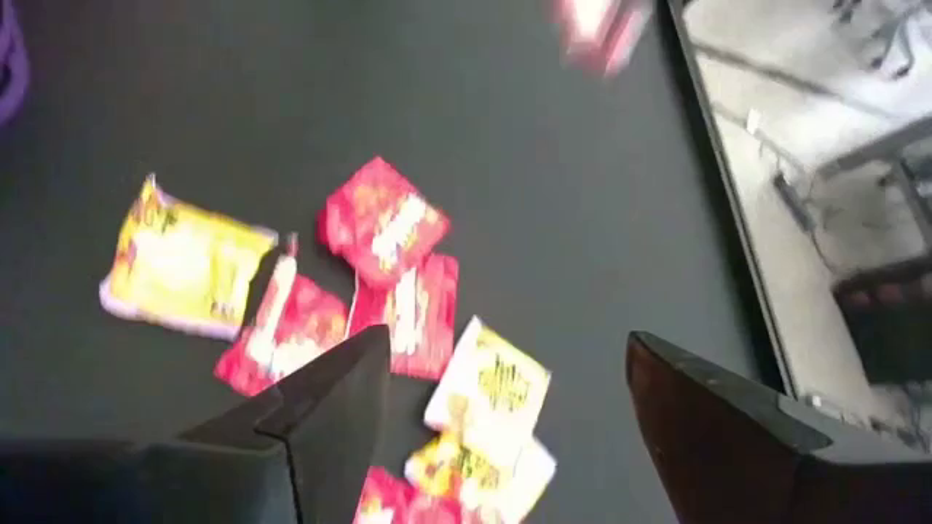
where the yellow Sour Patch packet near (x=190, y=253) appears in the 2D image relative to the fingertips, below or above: Above.
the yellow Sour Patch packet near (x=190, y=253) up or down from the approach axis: Down.
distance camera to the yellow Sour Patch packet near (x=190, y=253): 25.7 centimetres.
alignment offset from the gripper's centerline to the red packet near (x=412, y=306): Left by 5.0 centimetres; down by 8.0 centimetres.
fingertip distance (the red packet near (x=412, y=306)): 20.8 centimetres.
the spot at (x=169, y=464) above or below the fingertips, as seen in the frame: Below.
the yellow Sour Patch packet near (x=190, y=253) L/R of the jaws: Left.
